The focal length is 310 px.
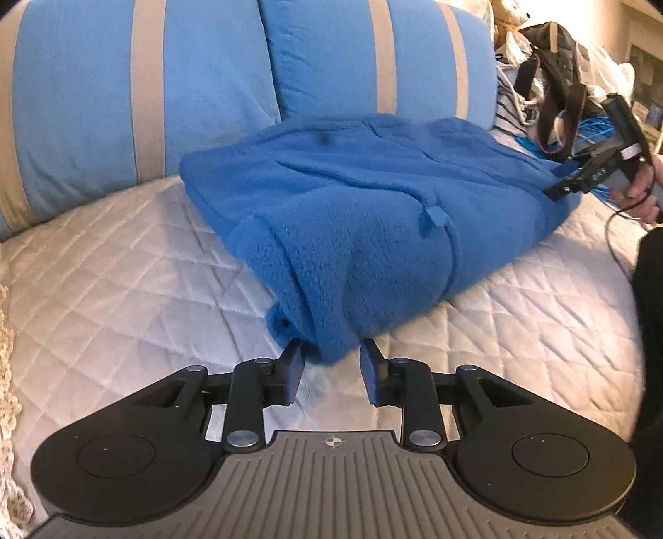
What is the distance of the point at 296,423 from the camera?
17.2cm

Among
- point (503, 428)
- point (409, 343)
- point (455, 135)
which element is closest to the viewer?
point (503, 428)

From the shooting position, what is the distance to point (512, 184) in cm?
32.0

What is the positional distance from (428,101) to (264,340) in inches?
22.04

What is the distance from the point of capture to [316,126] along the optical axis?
1.245 feet

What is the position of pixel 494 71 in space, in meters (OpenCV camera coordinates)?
(0.411, -0.535, 0.572)

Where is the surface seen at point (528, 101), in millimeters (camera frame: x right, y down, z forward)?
(526, -484, 605)

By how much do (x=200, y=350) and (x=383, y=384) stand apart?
149mm

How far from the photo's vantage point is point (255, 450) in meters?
0.061

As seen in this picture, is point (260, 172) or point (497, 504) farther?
point (260, 172)

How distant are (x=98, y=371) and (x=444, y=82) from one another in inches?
28.34

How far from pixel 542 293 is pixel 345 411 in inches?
9.58

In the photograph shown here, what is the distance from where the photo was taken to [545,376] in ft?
0.653

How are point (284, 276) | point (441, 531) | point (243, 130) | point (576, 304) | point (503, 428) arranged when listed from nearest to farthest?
point (441, 531) < point (503, 428) < point (284, 276) < point (576, 304) < point (243, 130)

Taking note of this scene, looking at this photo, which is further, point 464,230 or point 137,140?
point 137,140

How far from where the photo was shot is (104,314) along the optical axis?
20.9cm

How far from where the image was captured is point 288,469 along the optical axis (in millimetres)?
56

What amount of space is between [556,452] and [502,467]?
0.016 m

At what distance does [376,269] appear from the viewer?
200 millimetres

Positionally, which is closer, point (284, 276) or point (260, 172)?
point (284, 276)

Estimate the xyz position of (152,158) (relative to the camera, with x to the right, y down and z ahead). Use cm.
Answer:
(-24.2, -16.1, 33.3)

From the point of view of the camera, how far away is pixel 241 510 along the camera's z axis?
0.141 ft

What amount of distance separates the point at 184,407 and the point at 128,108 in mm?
378
